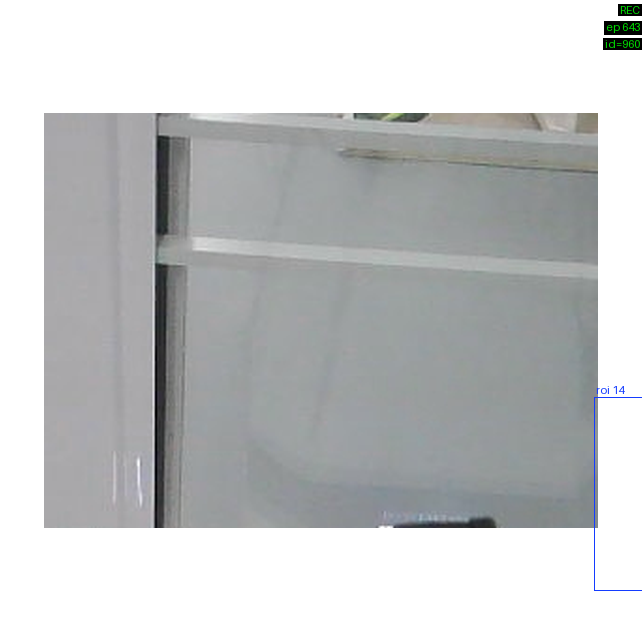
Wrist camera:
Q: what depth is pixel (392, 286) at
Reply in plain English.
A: Pixel (392, 286) appears at a camera distance of 50.1 cm.
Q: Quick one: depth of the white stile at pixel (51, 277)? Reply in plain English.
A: Looking through the camera, the white stile at pixel (51, 277) is about 45.1 cm away.
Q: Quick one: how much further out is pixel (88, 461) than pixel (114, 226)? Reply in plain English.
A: Seen from the camera, pixel (88, 461) lies further off than pixel (114, 226) by about 8.0 cm.
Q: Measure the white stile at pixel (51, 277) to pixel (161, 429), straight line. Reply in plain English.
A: Straight-line distance, the white stile at pixel (51, 277) to pixel (161, 429): 11.7 cm.
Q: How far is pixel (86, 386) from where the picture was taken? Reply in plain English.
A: The camera depth at pixel (86, 386) is 48.3 cm.
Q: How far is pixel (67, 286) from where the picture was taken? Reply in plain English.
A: Along the camera's viewing axis, pixel (67, 286) is 45.4 cm out.
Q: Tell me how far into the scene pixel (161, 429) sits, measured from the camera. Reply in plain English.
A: The z-distance from the camera to pixel (161, 429) is 52.0 cm.
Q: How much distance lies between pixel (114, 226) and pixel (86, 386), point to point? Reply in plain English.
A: Measured point to point, pixel (114, 226) and pixel (86, 386) are 9.7 cm apart.
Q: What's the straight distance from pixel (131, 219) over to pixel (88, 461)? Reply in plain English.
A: The straight-line distance between pixel (131, 219) and pixel (88, 461) is 15.8 cm.
